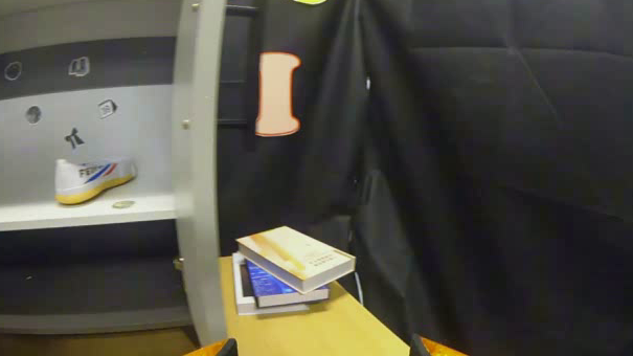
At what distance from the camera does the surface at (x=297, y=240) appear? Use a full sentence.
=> Measured from the camera, the surface at (x=297, y=240) is 86.0 cm away.
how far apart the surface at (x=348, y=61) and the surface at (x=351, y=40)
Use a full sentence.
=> The distance separating the surface at (x=348, y=61) and the surface at (x=351, y=40) is roughly 9.6 cm.
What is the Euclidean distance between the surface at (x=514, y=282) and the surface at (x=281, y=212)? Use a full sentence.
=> As the crow flies, the surface at (x=514, y=282) to the surface at (x=281, y=212) is 77.8 cm.
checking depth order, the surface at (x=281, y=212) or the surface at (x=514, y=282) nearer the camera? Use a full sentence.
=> Between the surface at (x=281, y=212) and the surface at (x=514, y=282), the one closer to the camera is the surface at (x=514, y=282).
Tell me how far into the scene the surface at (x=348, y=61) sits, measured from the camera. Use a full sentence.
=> From where the picture was taken, the surface at (x=348, y=61) is about 113.1 cm away.
